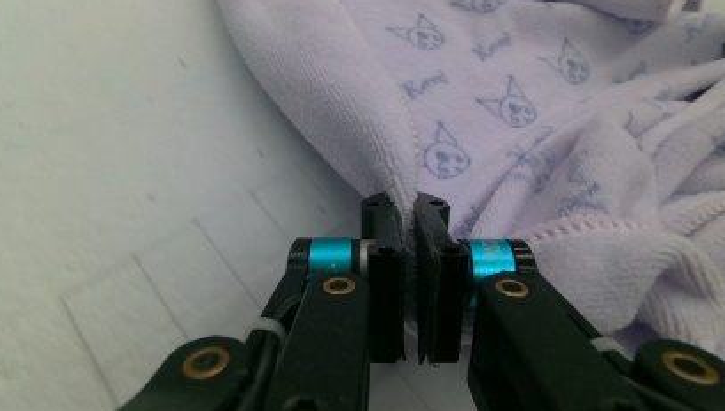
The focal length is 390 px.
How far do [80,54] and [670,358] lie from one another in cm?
19.9

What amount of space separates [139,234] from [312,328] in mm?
82

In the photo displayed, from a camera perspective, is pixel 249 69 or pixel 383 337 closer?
pixel 383 337

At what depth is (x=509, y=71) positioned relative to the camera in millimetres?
188

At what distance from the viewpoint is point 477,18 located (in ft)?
0.651

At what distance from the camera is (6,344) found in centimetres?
9.5

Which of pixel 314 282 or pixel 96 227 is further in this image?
pixel 96 227

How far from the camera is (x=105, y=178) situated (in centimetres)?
12.4

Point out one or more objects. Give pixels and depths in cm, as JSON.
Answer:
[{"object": "towel", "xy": [522, 110], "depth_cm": 17.7}, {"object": "mat", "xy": [121, 172], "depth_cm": 12.6}]

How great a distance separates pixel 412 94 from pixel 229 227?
9.4 cm

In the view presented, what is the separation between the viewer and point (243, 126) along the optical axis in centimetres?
14.6

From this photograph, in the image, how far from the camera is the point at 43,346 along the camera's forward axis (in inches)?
3.77

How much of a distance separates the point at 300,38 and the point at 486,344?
0.376 ft

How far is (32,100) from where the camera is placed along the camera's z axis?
0.134m

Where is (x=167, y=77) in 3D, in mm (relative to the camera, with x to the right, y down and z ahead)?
(-77, -51, 152)

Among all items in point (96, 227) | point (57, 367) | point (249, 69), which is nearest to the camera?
point (57, 367)

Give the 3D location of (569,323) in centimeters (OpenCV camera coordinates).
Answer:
(3.4, 1.9, 6.2)

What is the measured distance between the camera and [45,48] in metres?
0.148
